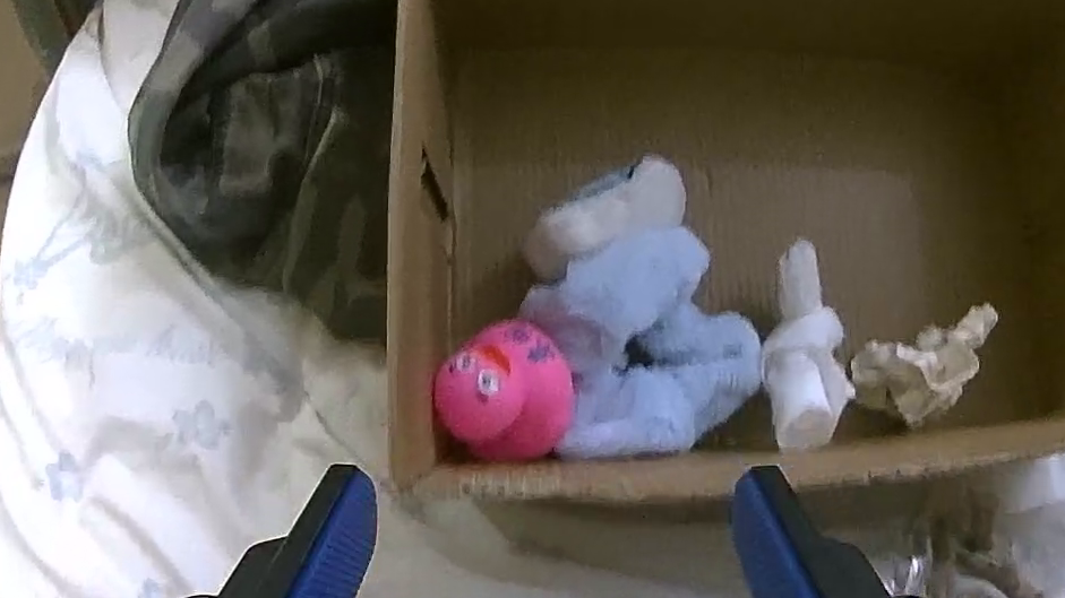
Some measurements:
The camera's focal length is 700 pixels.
Considering only width, is the pink toy too wide to pass between fingers opened to 2 cm?
Yes.
Which direction, right or left, would a robot push the corrugated cardboard box at (873, 55) to get it to the pink toy?
left
To put the pink toy at the corrugated cardboard box at (873, 55), which way in the frame must it move? Answer with up or down.
up
